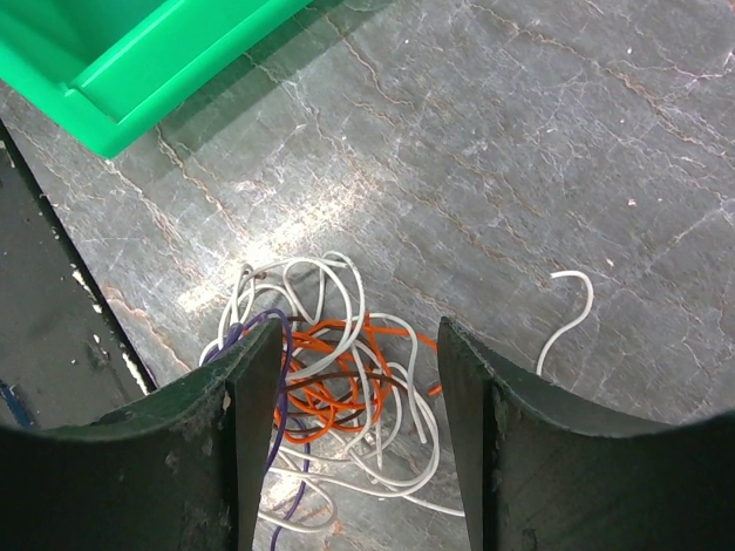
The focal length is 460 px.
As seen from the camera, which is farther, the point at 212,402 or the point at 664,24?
the point at 664,24

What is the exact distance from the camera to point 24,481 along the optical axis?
41 millimetres

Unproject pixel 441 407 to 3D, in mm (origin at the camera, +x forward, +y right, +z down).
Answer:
(193, 31, 56)

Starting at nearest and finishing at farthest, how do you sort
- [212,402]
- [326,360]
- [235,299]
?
[212,402]
[326,360]
[235,299]

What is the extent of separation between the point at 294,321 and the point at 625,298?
0.451 feet

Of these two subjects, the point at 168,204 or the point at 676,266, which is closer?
the point at 676,266

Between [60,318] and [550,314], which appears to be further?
[60,318]

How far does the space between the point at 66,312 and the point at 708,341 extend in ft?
0.92

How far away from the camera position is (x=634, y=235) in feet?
0.61

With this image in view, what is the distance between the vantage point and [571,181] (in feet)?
0.62

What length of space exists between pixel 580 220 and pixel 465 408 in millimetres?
114

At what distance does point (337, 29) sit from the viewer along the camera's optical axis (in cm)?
20.1

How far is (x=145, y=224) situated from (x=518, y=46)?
182 millimetres

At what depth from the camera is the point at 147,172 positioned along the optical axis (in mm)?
210

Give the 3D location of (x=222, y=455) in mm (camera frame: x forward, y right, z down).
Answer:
(87, -28, 34)

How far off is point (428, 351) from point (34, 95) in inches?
6.90

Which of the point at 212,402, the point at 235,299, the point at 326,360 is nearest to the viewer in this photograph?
the point at 212,402

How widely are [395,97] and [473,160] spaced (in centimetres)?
4.3

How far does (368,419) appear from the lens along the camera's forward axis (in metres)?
0.18

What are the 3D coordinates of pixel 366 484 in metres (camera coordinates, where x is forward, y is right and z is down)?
(0.197, -0.001, 0.090)

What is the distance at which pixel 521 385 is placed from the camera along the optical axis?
0.299ft

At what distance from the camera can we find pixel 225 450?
0.09 m

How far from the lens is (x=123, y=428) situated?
0.223 ft
